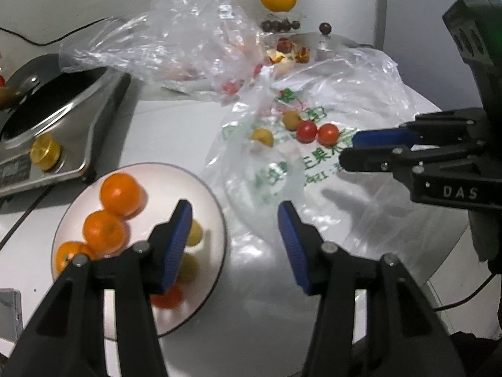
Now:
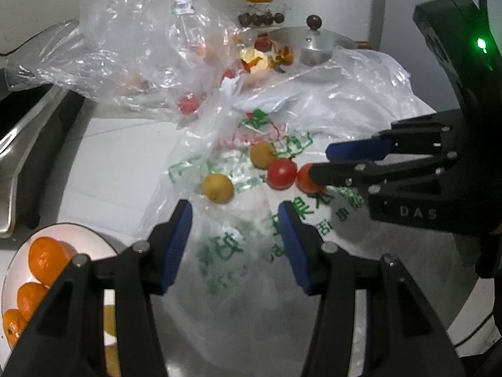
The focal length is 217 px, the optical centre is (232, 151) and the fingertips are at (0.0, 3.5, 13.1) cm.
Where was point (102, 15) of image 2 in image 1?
[168, 13]
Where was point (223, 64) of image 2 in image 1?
[256, 59]
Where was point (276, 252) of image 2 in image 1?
[307, 180]
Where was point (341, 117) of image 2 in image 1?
[348, 96]
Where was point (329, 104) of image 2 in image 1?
[338, 86]
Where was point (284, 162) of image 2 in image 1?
[308, 123]
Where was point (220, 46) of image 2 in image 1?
[253, 45]
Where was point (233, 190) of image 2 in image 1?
[273, 141]
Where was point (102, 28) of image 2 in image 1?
[168, 24]
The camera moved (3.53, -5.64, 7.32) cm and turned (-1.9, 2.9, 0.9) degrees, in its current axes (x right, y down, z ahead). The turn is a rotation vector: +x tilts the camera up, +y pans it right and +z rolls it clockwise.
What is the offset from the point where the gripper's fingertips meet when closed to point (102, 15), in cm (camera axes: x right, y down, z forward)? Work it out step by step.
In image 1: (168, 13)
Lens distortion: too large to triangulate
Depth by eye ≈ 17.7 cm
Right of the camera ≈ -14.9 cm
Down from the camera ≈ -15.6 cm
Offset = (right, down, depth) - fingertips = (-14.9, -15.6, 17.7) - (0.0, 3.5, 13.1) = (-14.9, -19.1, 4.6) cm
Is that point where the fingertips would close? no
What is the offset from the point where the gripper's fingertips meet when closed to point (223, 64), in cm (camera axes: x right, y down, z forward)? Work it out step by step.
In image 1: (256, 59)
Lens distortion: too large to triangulate
Depth by eye ≈ 29.4 cm
Right of the camera ≈ -1.3 cm
Down from the camera ≈ -12.6 cm
Offset = (right, down, depth) - fingertips = (-1.3, -12.6, 29.4) - (0.0, 3.5, 13.1) = (-1.3, -16.1, 16.3) cm
Is that point where the fingertips would close? no
